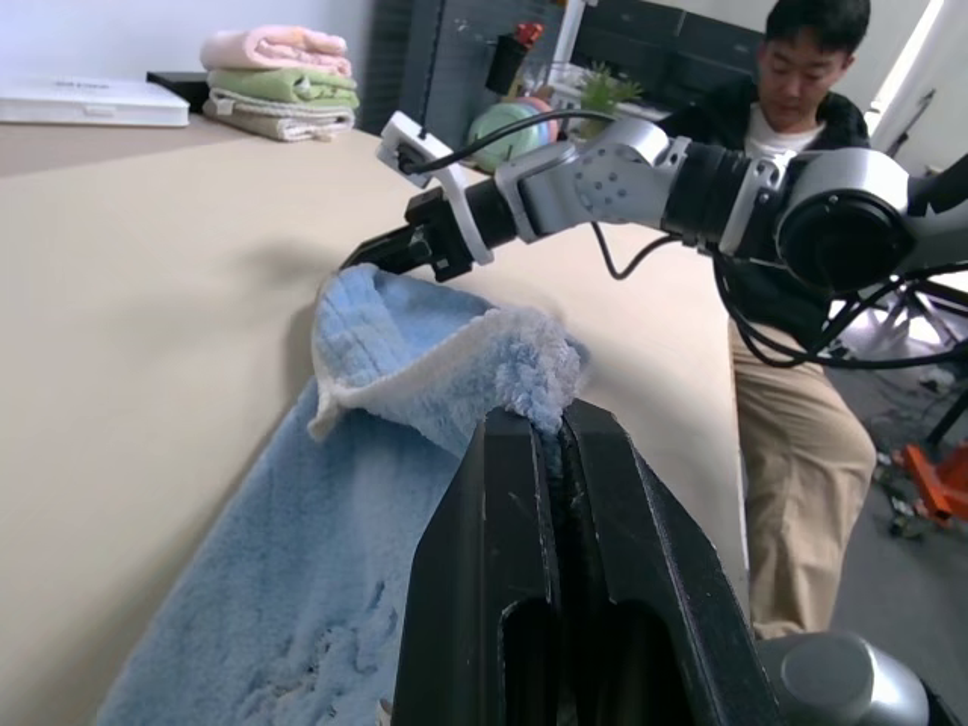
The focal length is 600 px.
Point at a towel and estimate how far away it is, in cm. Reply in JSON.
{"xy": [269, 46], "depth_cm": 71.2}
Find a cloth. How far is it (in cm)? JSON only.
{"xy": [277, 628], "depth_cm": 19.0}
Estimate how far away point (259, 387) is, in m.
0.307
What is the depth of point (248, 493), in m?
0.227
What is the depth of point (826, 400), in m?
0.917
